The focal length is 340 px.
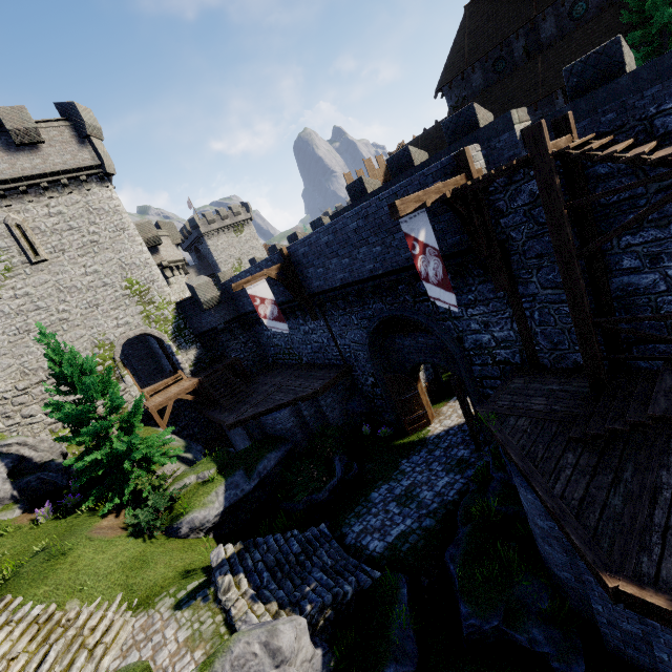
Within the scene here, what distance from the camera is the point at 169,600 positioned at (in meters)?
9.85

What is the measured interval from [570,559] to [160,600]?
11062 millimetres

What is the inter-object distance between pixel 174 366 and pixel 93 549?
14.2m

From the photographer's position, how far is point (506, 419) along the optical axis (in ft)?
30.1

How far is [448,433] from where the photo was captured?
16.0 m

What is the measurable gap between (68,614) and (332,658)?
7659 millimetres

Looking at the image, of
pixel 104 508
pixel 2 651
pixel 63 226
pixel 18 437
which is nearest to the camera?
pixel 2 651

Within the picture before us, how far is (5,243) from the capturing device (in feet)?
60.1

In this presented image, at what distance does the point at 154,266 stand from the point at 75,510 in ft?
49.4

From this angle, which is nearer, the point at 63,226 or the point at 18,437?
the point at 18,437

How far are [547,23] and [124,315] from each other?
3852 centimetres

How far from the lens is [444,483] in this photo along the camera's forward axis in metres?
13.1

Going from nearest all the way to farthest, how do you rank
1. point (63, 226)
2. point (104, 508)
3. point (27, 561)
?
1. point (27, 561)
2. point (104, 508)
3. point (63, 226)

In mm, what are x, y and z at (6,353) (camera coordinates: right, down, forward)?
(-17726, 933, 18094)

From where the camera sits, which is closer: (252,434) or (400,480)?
(400,480)

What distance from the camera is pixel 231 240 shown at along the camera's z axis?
194ft

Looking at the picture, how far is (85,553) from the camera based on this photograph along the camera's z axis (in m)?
11.0

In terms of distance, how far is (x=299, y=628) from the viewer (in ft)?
25.4

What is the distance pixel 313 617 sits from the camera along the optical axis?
8.64m

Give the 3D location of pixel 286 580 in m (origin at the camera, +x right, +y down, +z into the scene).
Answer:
(-1.44, 7.06, 9.71)

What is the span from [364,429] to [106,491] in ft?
39.2

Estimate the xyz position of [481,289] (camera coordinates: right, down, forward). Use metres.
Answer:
(4.73, -1.52, 10.92)

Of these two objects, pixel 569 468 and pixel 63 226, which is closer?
pixel 569 468
